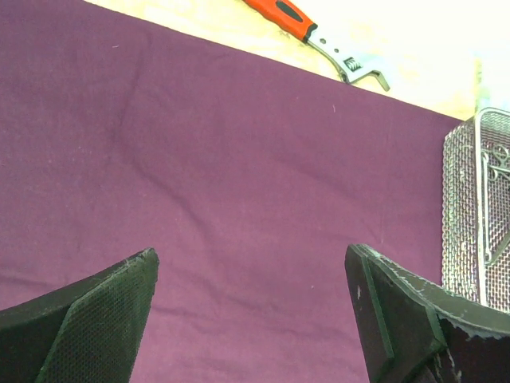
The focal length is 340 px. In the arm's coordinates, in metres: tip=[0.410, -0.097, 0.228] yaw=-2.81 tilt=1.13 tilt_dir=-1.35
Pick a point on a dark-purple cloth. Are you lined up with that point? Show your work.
Dark-purple cloth: pixel (132, 139)
Going straight down, the gripper lands at: (218, 273)
Gap right in the picture ≈ -0.095 m
Gap up in the picture ≈ 0.134 m
Picture right, in the arm's axes = (cos(yaw), sin(yaw)) = (cos(-2.81), sin(-2.81)) = (-0.946, -0.326)
Picture up, in the arm's axes = (-sin(yaw), cos(yaw)) = (0.326, -0.946)
Move = gap right × picture right + gap up × picture up = -0.095 × (-0.946, -0.326) + 0.134 × (0.326, -0.946) = (0.134, -0.096) m
New position = tip + move = (0.410, -0.097) + (0.134, -0.096) = (0.544, -0.193) m
Length of the move = √(0.134² + (-0.096)²) = 0.165 m
Lined up (within 0.02 m)? 0.165 ≥ 0.02, so no
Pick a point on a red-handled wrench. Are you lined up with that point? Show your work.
Red-handled wrench: pixel (355, 64)
Going straight down, the gripper lands at: (218, 273)
Gap right in the picture ≈ 0.159 m
Gap up in the picture ≈ 0.260 m
Picture right, in the arm's axes = (cos(yaw), sin(yaw)) = (cos(-2.81), sin(-2.81)) = (-0.946, -0.326)
Picture up, in the arm's axes = (-sin(yaw), cos(yaw)) = (0.326, -0.946)
Move = gap right × picture right + gap up × picture up = 0.159 × (-0.946, -0.326) + 0.260 × (0.326, -0.946) = (-0.066, -0.298) m
New position = tip + move = (0.410, -0.097) + (-0.066, -0.298) = (0.344, -0.395) m
Length of the move = √((-0.066)² + (-0.298)²) = 0.305 m
Lined up (within 0.02 m)? 0.305 ≥ 0.02, so no
